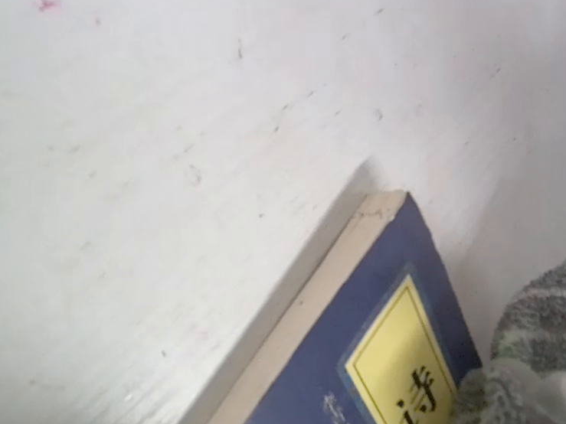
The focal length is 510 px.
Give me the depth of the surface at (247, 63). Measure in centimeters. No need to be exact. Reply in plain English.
The camera sees the surface at (247, 63) at a depth of 11 cm.
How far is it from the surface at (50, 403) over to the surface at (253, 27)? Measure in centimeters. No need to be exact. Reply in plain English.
As the crow flies, the surface at (50, 403) to the surface at (253, 27) is 8 cm.
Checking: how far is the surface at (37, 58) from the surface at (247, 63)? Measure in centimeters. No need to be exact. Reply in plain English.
The 3D distance between the surface at (37, 58) and the surface at (247, 63) comes to 5 cm.
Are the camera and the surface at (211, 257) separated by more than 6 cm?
Yes.
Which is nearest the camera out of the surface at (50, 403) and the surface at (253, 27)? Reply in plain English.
In the comparison between the surface at (50, 403) and the surface at (253, 27), the closer to the camera is the surface at (50, 403).
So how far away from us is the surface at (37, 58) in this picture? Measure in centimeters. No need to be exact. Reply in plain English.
The distance from the camera to the surface at (37, 58) is 8 cm.
